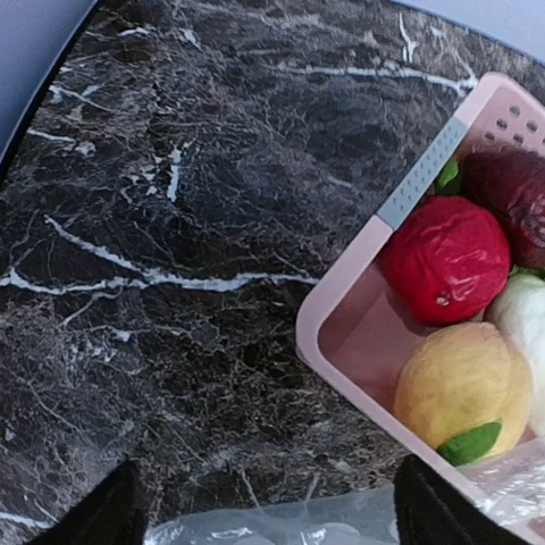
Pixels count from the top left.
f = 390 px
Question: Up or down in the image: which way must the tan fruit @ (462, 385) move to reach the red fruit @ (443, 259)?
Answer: up

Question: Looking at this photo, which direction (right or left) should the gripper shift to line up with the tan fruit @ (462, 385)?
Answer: right

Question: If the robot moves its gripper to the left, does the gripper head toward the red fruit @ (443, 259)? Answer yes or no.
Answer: no

